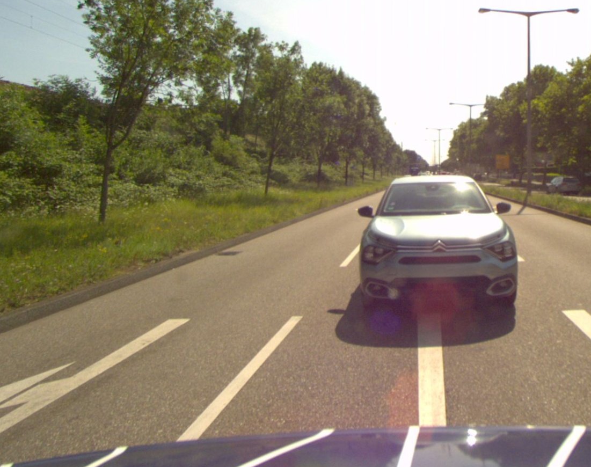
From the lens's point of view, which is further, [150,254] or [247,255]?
[247,255]

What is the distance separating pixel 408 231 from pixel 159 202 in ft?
51.0

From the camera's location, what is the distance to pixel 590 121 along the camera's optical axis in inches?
1406

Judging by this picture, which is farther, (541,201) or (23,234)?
(541,201)

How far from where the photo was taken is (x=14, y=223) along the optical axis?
1449 cm

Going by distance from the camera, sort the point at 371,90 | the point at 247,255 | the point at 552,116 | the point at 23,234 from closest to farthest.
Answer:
the point at 247,255, the point at 23,234, the point at 552,116, the point at 371,90

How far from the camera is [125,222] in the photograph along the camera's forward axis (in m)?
17.1

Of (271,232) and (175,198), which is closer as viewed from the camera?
(271,232)

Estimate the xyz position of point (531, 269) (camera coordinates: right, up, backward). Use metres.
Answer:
(4.04, -0.64, -7.72)

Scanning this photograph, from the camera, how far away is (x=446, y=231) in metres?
5.39

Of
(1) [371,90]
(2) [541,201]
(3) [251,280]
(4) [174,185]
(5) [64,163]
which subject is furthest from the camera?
(1) [371,90]

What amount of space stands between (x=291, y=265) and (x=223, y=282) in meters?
1.59

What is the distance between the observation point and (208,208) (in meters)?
21.8

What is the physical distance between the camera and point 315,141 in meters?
26.5

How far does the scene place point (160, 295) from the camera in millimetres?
8154

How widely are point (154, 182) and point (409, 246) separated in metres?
18.4

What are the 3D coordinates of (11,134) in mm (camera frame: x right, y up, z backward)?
(-8673, 3314, -18181)

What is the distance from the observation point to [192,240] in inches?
467

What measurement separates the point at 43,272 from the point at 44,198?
870cm

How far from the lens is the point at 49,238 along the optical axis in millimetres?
13017

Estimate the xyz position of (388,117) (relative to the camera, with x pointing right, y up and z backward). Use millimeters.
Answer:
(10857, 13100, -53746)

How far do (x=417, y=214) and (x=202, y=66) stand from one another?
30.7ft

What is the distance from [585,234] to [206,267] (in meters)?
8.87
